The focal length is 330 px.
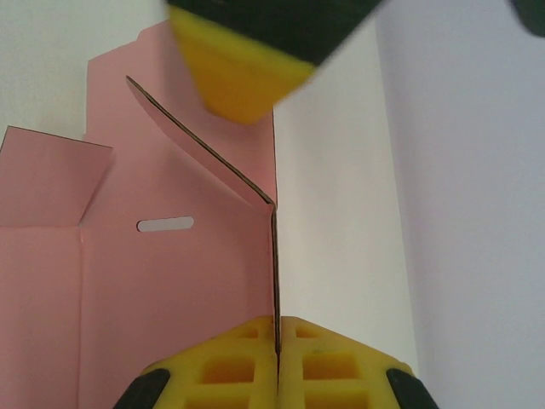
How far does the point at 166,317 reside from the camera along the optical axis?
12.4 cm

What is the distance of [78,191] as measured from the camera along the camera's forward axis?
142 mm

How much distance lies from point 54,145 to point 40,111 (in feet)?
0.100

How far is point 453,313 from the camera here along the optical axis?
483 mm

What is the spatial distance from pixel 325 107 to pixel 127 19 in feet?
0.697

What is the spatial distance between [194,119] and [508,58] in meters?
0.480

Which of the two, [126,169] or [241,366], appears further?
[126,169]

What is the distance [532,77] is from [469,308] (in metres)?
0.315

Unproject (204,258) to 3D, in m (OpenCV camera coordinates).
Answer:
(-0.025, 0.020, 0.121)

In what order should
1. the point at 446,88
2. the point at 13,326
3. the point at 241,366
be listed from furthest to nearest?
the point at 446,88 → the point at 13,326 → the point at 241,366

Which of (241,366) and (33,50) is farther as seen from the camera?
(33,50)

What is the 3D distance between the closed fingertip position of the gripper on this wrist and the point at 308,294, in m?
0.195

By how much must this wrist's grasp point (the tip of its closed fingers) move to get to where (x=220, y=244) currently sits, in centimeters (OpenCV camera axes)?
(-2.0, -2.1, 2.4)

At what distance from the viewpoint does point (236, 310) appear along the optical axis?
0.111m

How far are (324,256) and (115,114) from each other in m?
0.219

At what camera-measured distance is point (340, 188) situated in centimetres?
34.8

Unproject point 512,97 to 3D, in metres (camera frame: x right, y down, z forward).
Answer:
(0.309, -0.138, 0.428)

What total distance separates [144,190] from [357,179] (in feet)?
0.944

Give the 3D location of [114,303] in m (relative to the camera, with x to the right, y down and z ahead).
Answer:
(-0.066, 0.041, 0.137)

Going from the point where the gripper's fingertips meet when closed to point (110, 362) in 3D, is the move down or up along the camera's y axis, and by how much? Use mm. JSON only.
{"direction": "down", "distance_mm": 29}

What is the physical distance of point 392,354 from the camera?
1.318ft

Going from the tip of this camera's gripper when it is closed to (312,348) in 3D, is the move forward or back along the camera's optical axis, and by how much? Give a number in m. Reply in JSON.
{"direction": "back", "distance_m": 0.021}

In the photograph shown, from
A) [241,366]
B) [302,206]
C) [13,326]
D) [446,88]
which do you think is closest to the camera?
[241,366]

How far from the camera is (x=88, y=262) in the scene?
0.146 meters

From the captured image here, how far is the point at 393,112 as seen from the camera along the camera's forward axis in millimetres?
503

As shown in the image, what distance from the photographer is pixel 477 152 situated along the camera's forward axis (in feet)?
1.496
